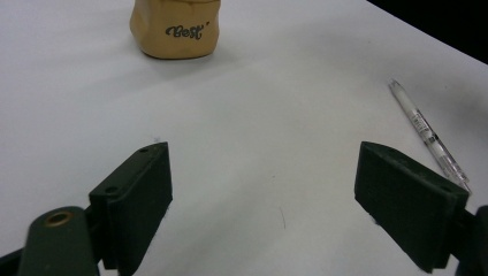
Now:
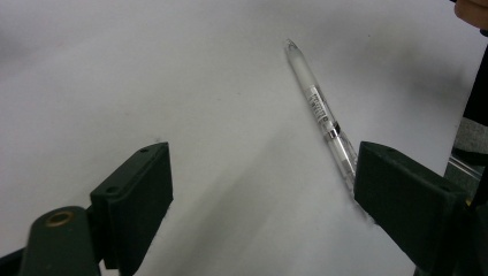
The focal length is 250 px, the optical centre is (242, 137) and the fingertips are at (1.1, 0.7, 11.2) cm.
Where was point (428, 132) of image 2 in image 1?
out of view
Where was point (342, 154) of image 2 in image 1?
[440, 153]
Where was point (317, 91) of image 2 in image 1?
[418, 113]
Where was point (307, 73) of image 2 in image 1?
[409, 101]
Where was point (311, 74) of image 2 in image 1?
[412, 102]
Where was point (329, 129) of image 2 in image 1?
[429, 136]
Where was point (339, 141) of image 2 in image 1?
[437, 145]
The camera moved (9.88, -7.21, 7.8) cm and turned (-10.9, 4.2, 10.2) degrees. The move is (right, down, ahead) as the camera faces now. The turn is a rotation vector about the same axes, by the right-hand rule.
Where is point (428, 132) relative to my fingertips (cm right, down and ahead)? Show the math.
Same point in image 1: out of view, so can't triangulate
Estimated depth ≈ 19.3 cm
Right of the camera = (x − centre x) × depth / focal length = (428 − 242) × 19.3 / 250 = 14.4 cm
Down from the camera = (y − centre y) × depth / focal length = (132 − 137) × 19.3 / 250 = -0.4 cm
Offset = (right, down, depth) − fingertips = (14.4, -0.4, 19.3) − (1.1, 0.7, 11.2) = (13.3, -1.1, 8.1) cm
Would the fingertips close on that exact spot? no
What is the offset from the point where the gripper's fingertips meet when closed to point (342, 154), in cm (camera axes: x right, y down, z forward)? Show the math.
Same point in image 1: (440, 153)
Lens distortion: small
With the camera's turn undone = (440, 153) rotated by (10.9, -4.2, -10.2) degrees = (411, 73)
Disparity in y = 73 − 154 = -81 px
Pixels from centre = 73 − 137 = -64 px
Depth = (focal length × move down − pixels from centre × move ahead) / disparity = (250 × (-7.21) − (-64) × 7.8) / (-81) = (-1802.5 − (-499.2)) / (-81) = -1303.3 / (-81) = 16.1 cm
Right of the camera = (x − centre x) × depth / focal length = (342 − 242) × 16.1 / 250 = 6.4 cm
Down from the camera = (y − centre y) × depth / focal length = (154 − 137) × 16.1 / 250 = 1.1 cm
Offset = (right, down, depth) − fingertips = (6.4, 1.1, 16.1) − (1.1, 0.7, 11.2) = (5.3, 0.4, 4.9) cm
Would the fingertips close on that exact spot? no
